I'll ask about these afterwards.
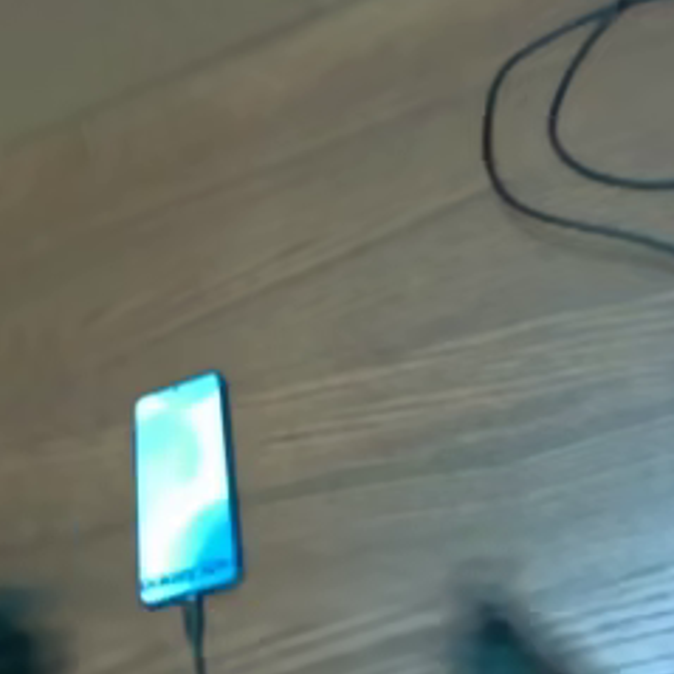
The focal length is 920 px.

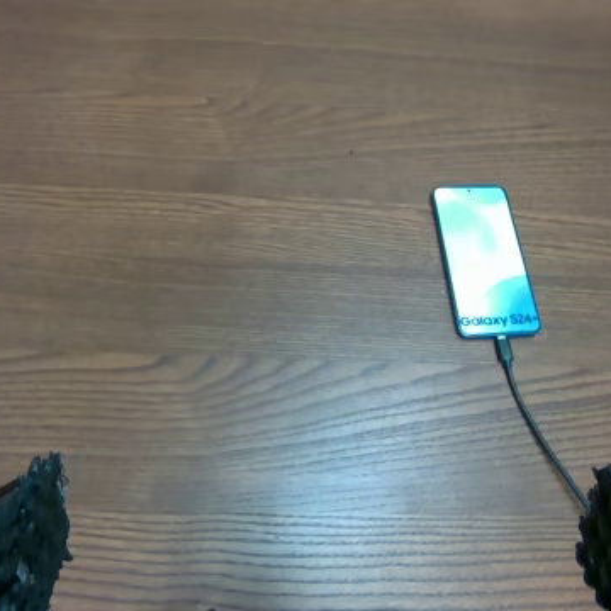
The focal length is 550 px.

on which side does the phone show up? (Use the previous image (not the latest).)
left

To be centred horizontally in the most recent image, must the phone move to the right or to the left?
left

